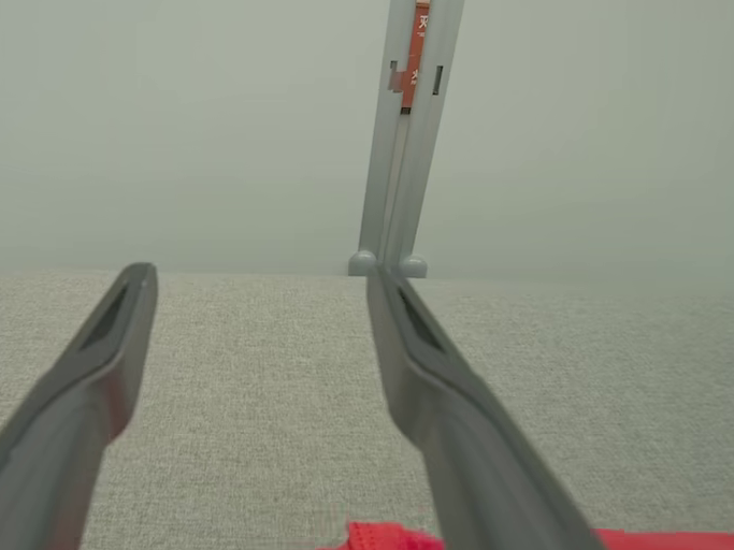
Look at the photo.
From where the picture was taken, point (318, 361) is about 328mm away.
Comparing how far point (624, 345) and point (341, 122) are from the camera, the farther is point (341, 122).
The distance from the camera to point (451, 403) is 83mm.
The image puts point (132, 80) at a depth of 588mm.
